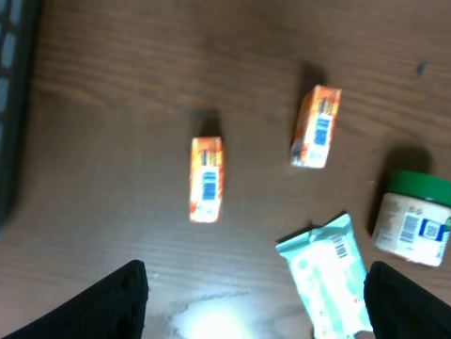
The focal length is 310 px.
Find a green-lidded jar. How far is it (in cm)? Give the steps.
Location: (413, 227)
Endpoints: (405, 257), (428, 175)
Size in the image = sqrt((428 - 405)**2 + (257 - 175)**2) = 85 px
True size ~ 8.0 cm
Distance = focal length * true size / size in the image = 310 * 8.0 / 85 = 29.2 cm
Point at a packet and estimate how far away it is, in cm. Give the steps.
Location: (321, 253)
Endpoints: (301, 297), (364, 269)
Size in the image = sqrt((364 - 301)**2 + (297 - 269)**2) = 69 px
True size ~ 7.3 cm
Distance = focal length * true size / size in the image = 310 * 7.3 / 69 = 32.8 cm
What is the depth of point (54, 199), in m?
0.298
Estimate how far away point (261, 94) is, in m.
0.325
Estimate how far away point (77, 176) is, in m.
0.301
